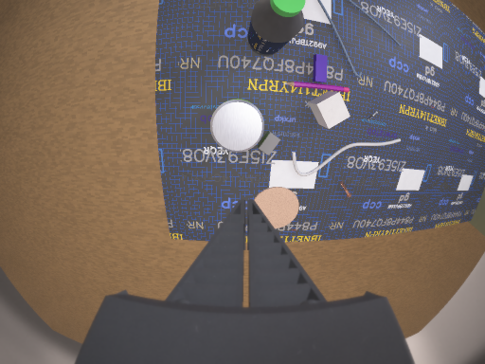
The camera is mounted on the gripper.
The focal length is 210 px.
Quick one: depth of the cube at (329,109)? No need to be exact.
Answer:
30 centimetres.
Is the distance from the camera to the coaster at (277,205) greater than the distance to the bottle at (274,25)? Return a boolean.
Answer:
True
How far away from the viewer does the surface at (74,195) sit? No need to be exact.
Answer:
121 centimetres.
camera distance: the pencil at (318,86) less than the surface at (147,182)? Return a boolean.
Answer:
True
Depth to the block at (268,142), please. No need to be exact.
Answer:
34 centimetres.
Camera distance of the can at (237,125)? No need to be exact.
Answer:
32 centimetres.
